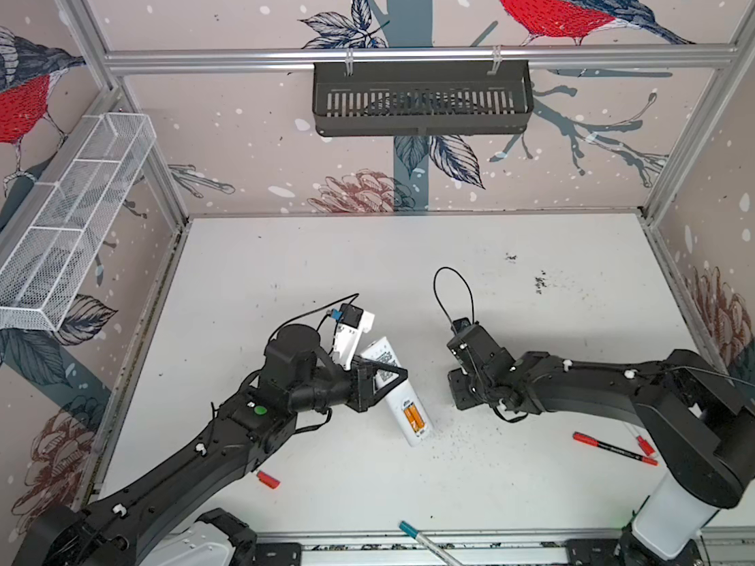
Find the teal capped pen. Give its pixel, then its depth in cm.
(412, 532), 77.8 cm
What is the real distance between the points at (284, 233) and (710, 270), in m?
0.96
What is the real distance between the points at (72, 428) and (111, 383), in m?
0.14
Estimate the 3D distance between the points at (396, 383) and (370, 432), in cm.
20.1
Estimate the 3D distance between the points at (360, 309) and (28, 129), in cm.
61.8
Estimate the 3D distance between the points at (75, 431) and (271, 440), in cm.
52.2
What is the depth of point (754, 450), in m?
0.47
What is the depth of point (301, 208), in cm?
129.3
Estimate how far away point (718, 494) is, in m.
0.47
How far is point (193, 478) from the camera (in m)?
0.51
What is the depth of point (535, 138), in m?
1.14
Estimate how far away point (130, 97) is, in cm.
103.6
